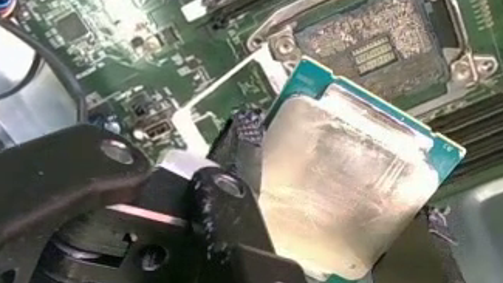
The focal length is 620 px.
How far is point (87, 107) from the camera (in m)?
0.290
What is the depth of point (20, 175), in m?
0.087
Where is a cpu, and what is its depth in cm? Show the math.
Location: (347, 195)
Endpoints: (262, 135), (407, 224)
Size in pixels = √((407 − 262)² + (224 − 135)²) = 170 px
True size ≈ 4.2 cm
Distance from the camera = focal length × true size / size in pixels = 620 × 4.2 / 170 = 15.3 cm
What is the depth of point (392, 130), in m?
0.139
